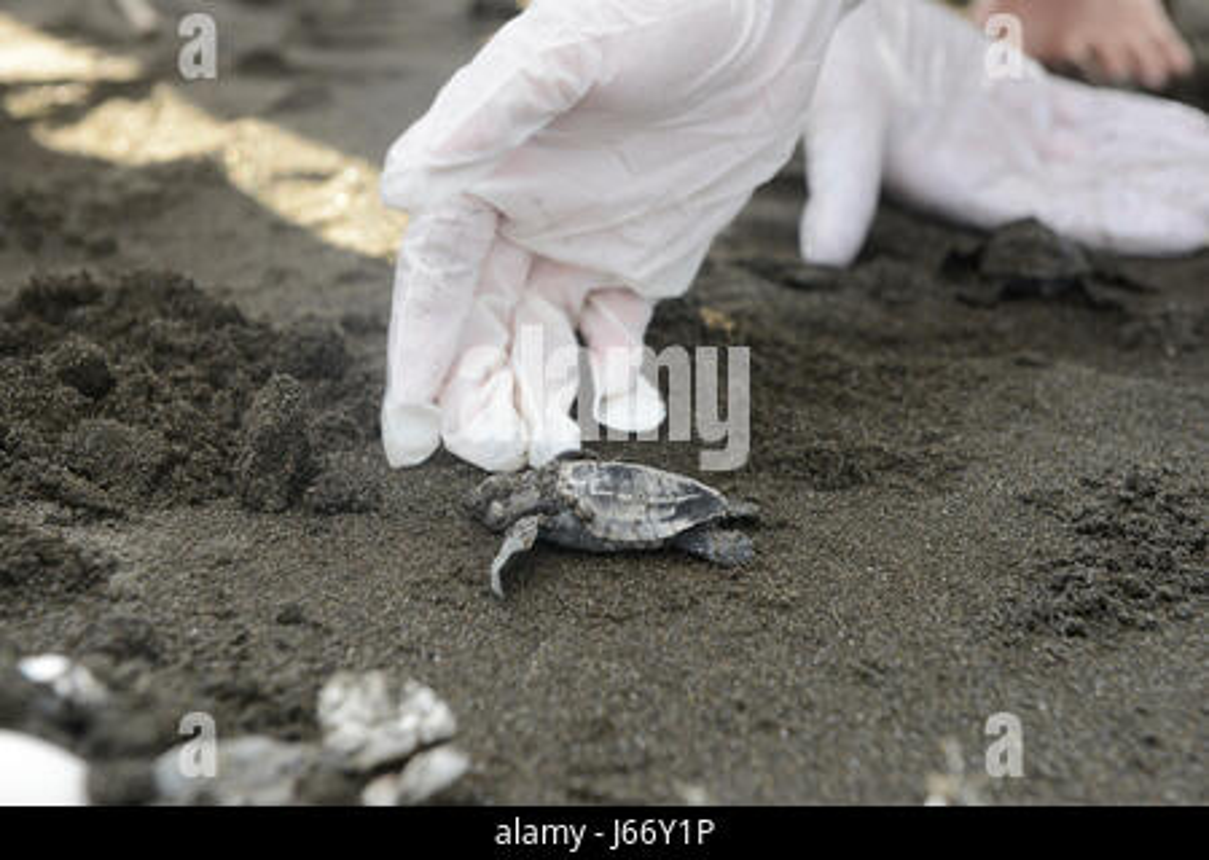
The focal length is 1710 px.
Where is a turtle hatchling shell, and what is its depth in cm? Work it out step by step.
Position in the image: (635, 501)
Edge pixels: (560, 490), (724, 514)
Size in the image = √((724 − 560)² + (514 − 490)²) = 166 px
Actual size ≈ 4.0 cm
Depth = focal length × actual size ÷ size in the image = 1710 × 4.0 ÷ 166 = 41.2 cm
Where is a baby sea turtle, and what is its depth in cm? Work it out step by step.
Position in the image: (608, 511)
Edge pixels: (468, 503), (753, 517)
Size in the image = √((753 − 468)² + (517 − 503)²) = 285 px
Actual size ≈ 6.8 cm
Depth = focal length × actual size ÷ size in the image = 1710 × 6.8 ÷ 285 = 40.8 cm
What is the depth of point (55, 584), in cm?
38.6
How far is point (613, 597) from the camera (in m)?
0.399
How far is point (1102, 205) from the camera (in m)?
0.609
